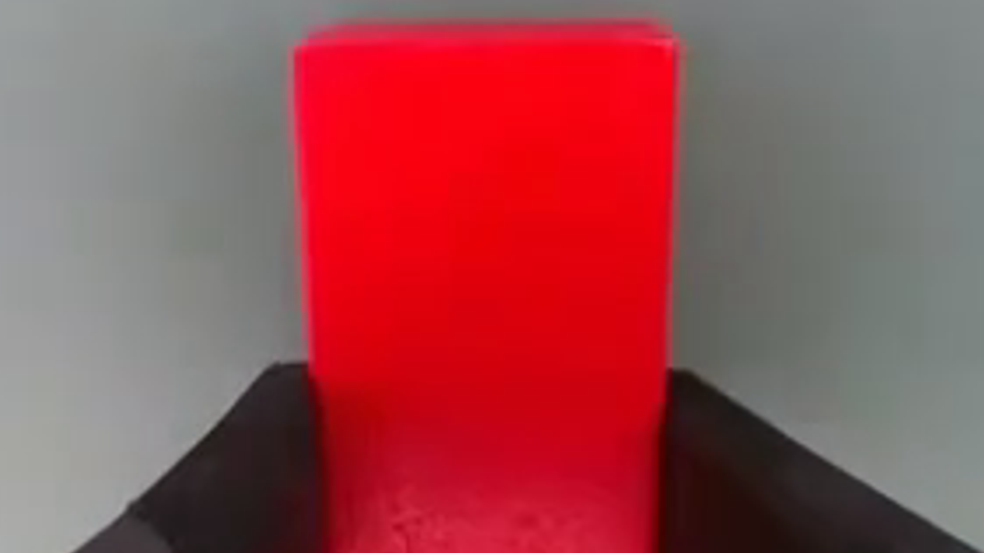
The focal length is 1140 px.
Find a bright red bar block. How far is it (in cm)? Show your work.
Location: (481, 127)
Edge pixels: (313, 362), (663, 362)
Span in the image = 663 - 313 = 350 px
True span ≈ 2.8 cm
Distance = focal length * true span / span in the image = 1140 * 2.8 / 350 = 9.1 cm
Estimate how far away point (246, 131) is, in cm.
10.0
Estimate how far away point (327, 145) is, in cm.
8.7
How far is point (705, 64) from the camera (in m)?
0.095
